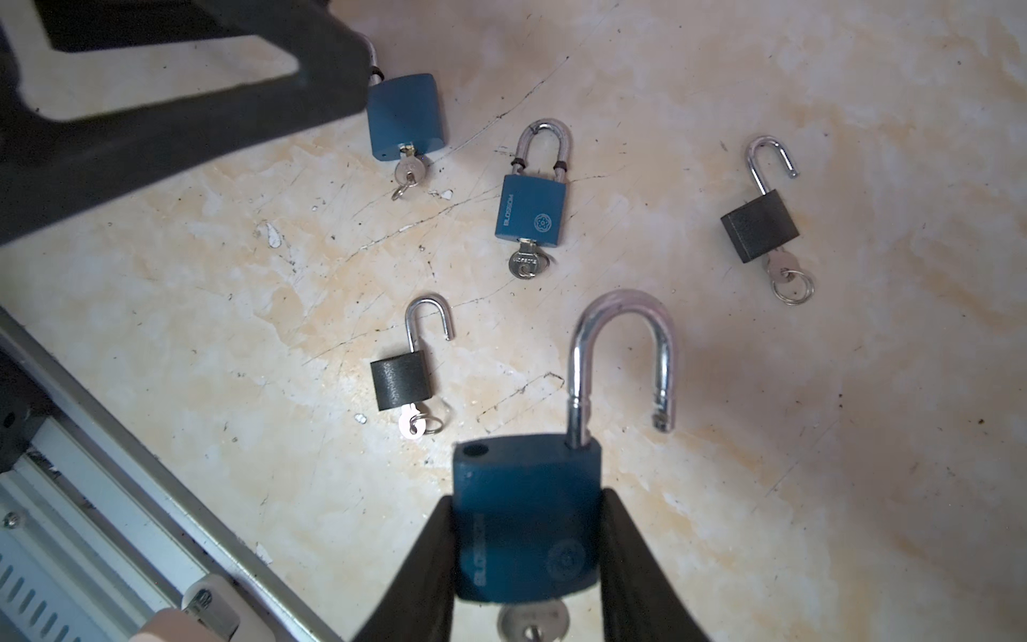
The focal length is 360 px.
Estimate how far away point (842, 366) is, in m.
0.203
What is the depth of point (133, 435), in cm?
23.9
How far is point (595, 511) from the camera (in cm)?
8.5
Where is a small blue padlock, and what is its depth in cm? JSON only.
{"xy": [533, 197], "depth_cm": 20.8}
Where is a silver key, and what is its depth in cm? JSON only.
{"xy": [551, 620], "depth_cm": 8.9}
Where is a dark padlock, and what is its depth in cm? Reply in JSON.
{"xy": [397, 373], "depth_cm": 21.2}
